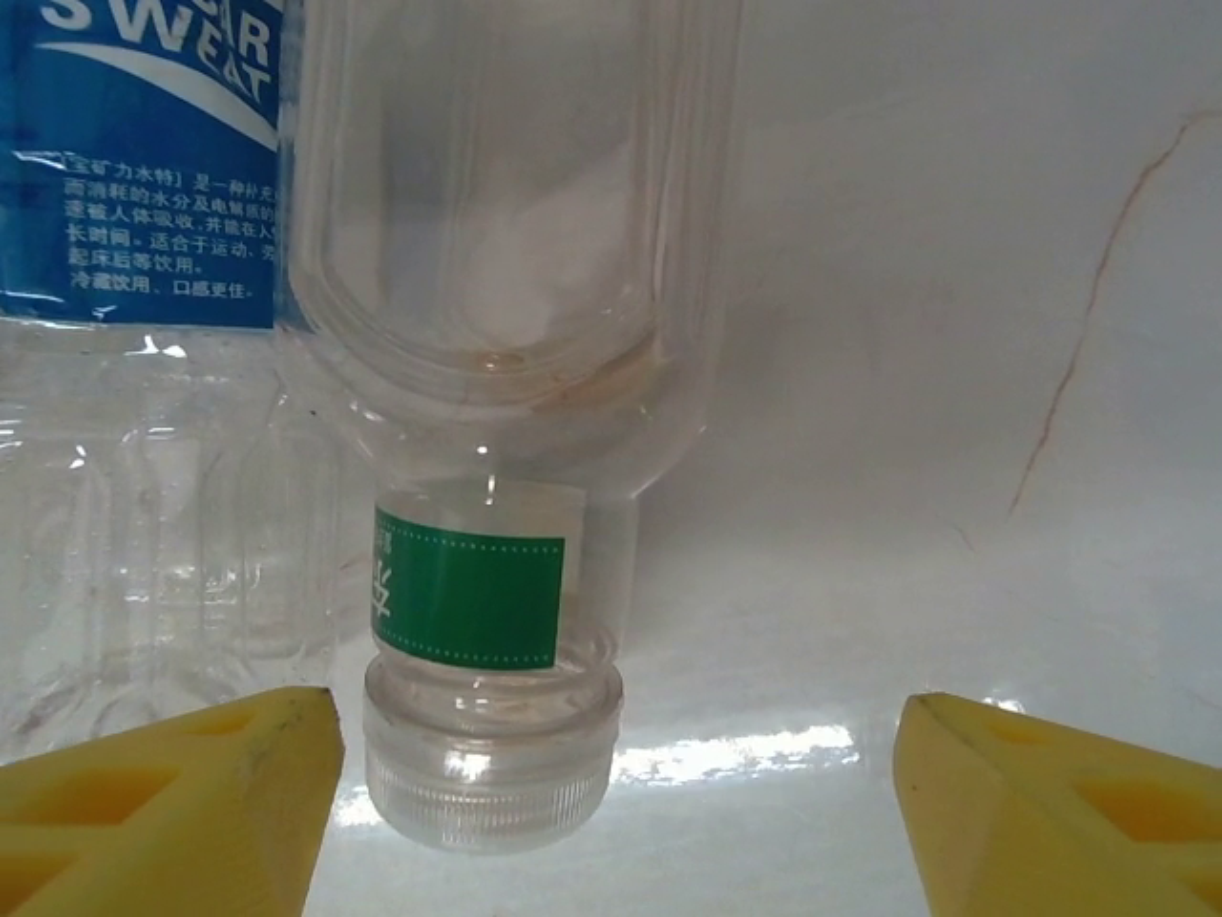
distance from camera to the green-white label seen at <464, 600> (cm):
9.9
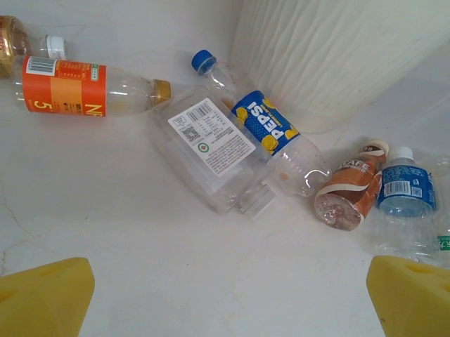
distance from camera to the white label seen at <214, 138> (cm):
30.9
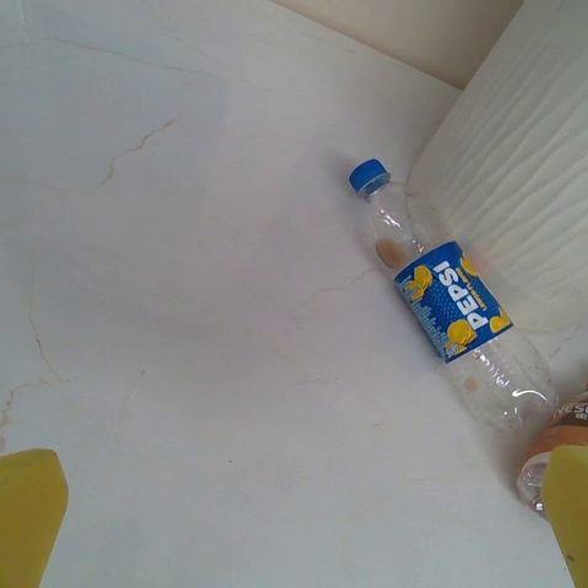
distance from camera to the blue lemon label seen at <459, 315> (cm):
34.2
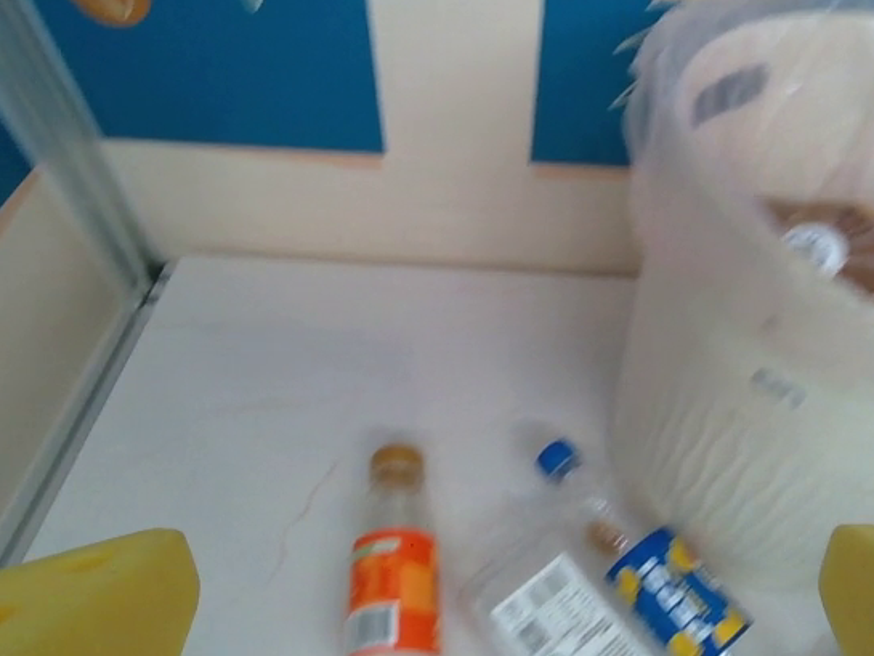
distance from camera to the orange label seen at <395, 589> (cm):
38.1
